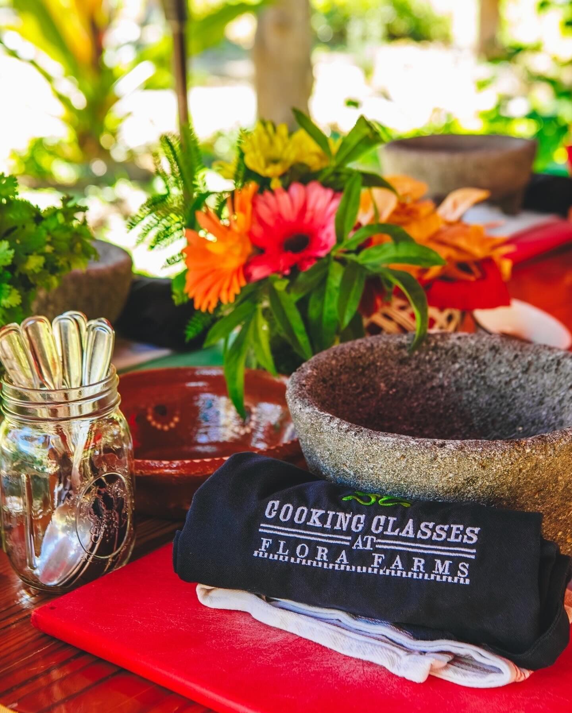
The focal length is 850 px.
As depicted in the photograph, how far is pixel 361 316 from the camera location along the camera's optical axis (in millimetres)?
779

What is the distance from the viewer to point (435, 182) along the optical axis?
4.69 ft

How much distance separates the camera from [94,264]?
98 centimetres

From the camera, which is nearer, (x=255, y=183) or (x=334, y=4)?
(x=255, y=183)

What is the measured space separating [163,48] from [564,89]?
8.06ft

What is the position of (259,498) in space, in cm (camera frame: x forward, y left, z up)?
(53, 2, -9)

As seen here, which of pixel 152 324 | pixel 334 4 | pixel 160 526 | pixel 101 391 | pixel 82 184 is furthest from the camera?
pixel 334 4

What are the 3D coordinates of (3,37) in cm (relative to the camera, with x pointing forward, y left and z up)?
(454, 151, 170)

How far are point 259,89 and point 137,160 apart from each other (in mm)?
1081

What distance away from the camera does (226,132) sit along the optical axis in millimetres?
5012

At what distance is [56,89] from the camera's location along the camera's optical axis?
4.37 meters

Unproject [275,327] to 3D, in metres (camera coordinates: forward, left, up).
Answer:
(0.77, 0.01, 0.03)

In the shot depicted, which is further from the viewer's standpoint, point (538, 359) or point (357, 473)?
point (538, 359)

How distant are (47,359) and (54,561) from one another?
141 mm

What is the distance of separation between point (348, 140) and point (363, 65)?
21.7 feet

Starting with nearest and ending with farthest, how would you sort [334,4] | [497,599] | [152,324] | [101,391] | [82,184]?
[497,599] < [101,391] < [152,324] < [82,184] < [334,4]

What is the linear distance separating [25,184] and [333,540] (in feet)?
13.1

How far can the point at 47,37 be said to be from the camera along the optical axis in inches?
167

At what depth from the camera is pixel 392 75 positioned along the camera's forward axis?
20.4 ft

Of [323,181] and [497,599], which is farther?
[323,181]

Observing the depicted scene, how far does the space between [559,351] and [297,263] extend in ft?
0.76

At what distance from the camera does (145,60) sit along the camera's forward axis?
4484 millimetres

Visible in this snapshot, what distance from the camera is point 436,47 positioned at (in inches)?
289
